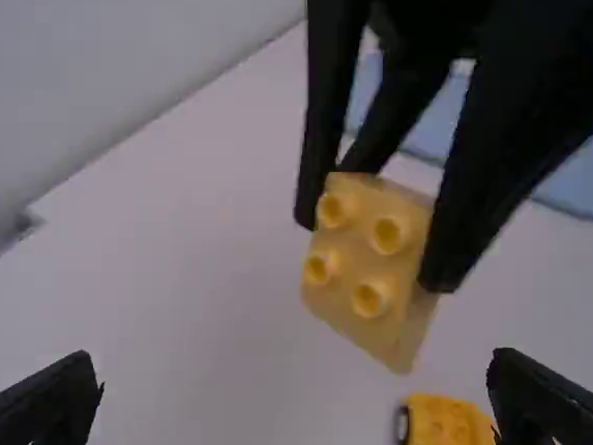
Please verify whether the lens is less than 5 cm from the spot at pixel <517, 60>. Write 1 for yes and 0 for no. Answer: 0
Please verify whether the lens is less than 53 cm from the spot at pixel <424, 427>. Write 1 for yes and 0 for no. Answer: 1
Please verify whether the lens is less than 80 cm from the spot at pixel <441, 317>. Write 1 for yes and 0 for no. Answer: 1
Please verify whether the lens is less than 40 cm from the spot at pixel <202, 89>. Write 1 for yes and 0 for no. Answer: 0
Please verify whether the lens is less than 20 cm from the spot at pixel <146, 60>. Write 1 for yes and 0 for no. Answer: 0
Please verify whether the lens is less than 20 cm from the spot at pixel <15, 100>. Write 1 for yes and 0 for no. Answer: 0
